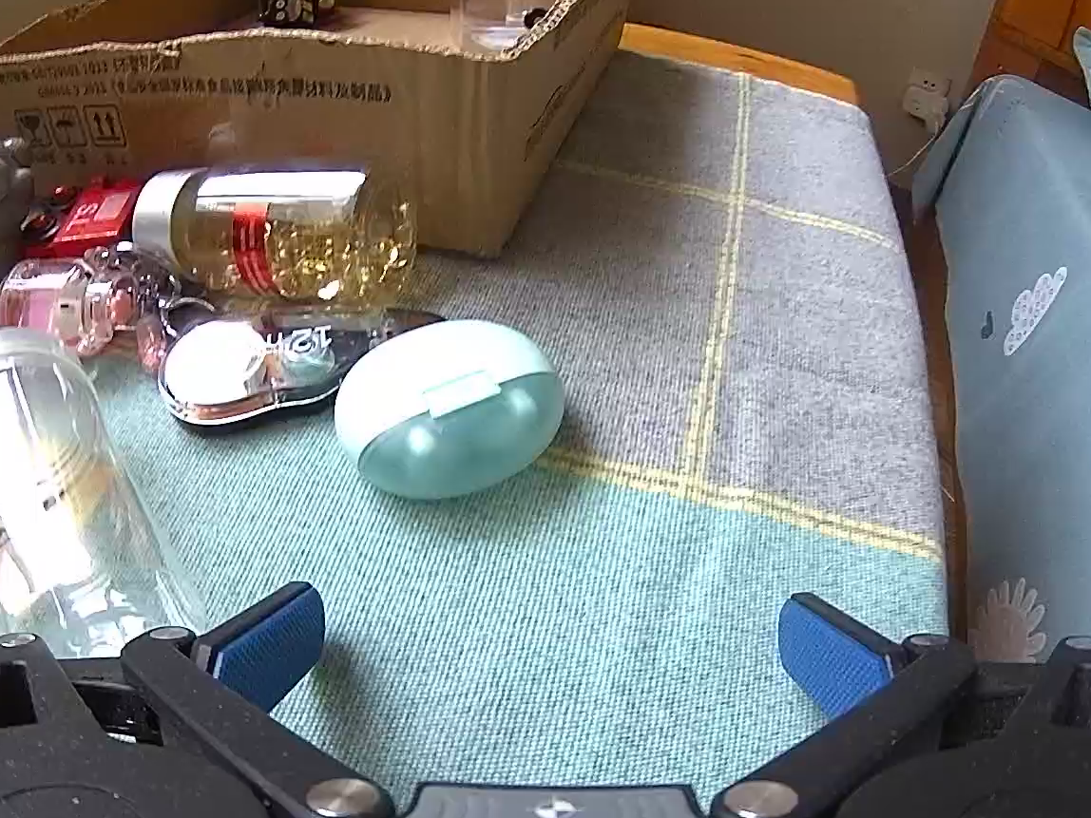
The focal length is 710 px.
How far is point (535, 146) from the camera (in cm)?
23.7
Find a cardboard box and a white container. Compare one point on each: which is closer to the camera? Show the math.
Cardboard box: pixel (142, 80), depth ≈ 19.6 cm
White container: pixel (443, 409), depth ≈ 16.7 cm
Comparison: 16.7 < 19.6
Closer: white container
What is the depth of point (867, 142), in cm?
34.4
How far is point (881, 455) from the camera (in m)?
0.199
